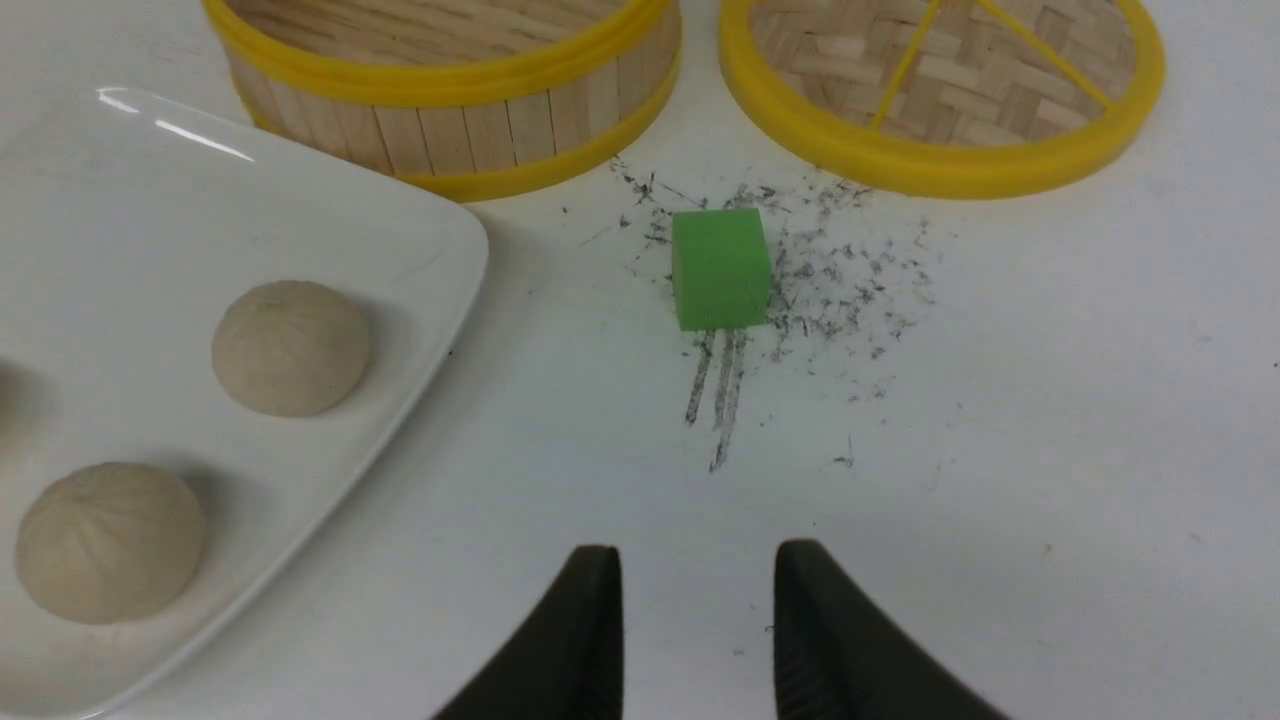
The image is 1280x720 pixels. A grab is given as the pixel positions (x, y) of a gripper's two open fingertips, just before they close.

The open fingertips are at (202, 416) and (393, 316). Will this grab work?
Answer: Yes

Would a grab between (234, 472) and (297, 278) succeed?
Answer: Yes

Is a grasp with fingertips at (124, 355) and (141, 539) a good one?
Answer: No

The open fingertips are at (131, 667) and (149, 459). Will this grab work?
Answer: Yes

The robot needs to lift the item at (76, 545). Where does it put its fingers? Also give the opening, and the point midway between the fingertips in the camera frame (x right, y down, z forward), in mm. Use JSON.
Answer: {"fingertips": [[34, 651], [219, 469]], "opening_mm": 74, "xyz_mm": [-169, 57, 291]}

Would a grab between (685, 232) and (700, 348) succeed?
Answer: Yes

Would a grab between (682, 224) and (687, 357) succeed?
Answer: Yes

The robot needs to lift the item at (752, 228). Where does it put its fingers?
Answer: [[647, 289], [785, 283]]

